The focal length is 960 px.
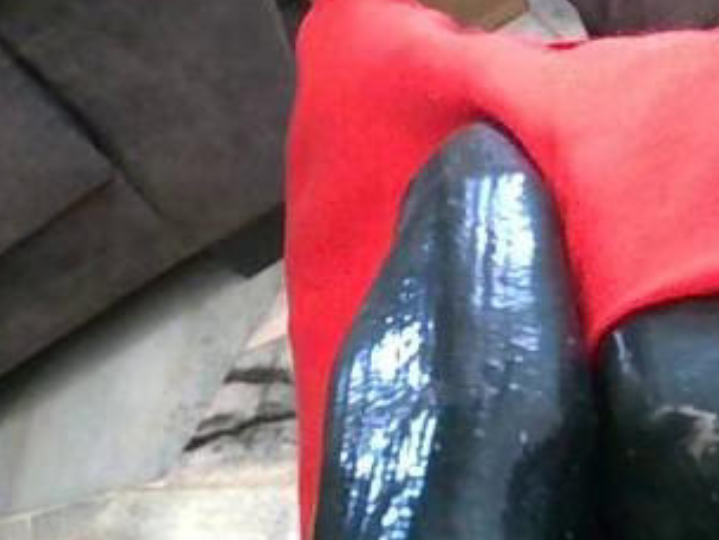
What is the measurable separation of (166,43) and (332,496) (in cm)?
81.4

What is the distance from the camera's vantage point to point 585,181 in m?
0.07

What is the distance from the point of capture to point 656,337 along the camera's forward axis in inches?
2.26

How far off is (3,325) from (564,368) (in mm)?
965

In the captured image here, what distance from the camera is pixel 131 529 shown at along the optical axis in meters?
0.90

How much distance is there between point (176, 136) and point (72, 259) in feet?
0.52

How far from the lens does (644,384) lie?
0.186 feet

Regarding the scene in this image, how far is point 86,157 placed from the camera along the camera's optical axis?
0.87 meters

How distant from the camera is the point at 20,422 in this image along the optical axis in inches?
41.56

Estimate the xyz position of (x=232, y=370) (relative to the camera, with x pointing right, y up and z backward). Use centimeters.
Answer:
(-11.9, -9.5, -95.4)

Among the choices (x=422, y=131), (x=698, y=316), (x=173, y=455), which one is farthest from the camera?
(x=173, y=455)

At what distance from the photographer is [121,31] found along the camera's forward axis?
817 mm

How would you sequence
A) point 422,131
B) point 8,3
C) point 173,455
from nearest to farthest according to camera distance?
point 422,131 < point 8,3 < point 173,455

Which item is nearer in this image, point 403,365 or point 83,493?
point 403,365

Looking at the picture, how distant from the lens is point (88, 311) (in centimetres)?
97.3

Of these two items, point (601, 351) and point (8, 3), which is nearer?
point (601, 351)

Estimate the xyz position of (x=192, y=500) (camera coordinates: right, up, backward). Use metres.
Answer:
(-0.143, -0.201, -0.883)

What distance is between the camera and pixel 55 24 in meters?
0.80

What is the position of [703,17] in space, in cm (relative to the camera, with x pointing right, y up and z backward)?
(10.6, 7.7, -27.9)

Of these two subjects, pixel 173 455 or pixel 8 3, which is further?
pixel 173 455

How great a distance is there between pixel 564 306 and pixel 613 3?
0.27m

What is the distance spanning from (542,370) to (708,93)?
0.03 metres
